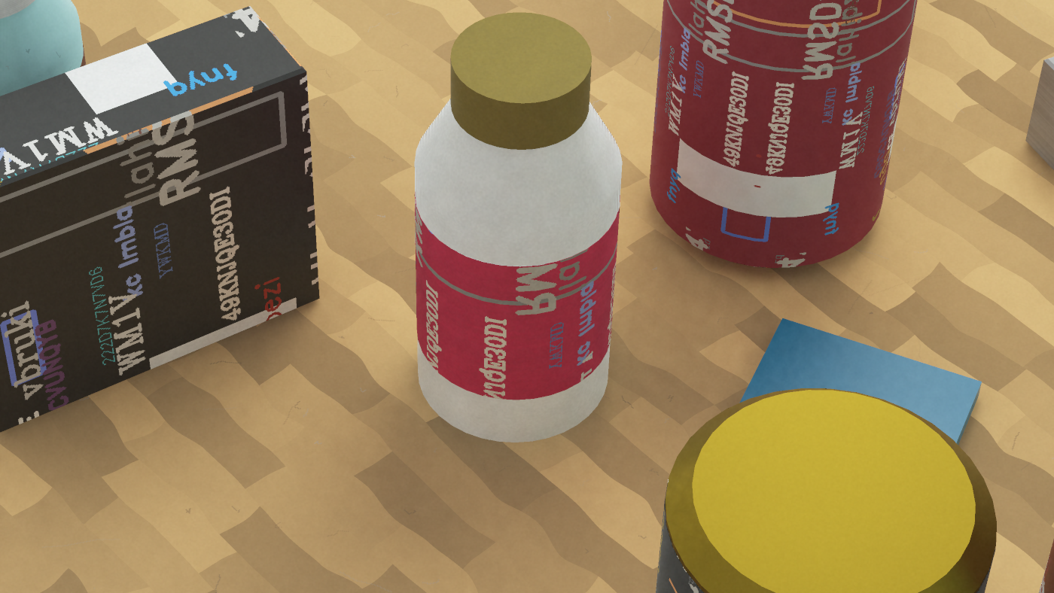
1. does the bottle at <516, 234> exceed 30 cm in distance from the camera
Yes.
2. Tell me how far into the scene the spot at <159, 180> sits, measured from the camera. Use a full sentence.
The estimated depth of the spot at <159, 180> from the camera is 54 cm.
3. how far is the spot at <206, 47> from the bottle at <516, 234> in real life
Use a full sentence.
Going straight from the bottle at <516, 234> to the spot at <206, 47> covers 9 cm.
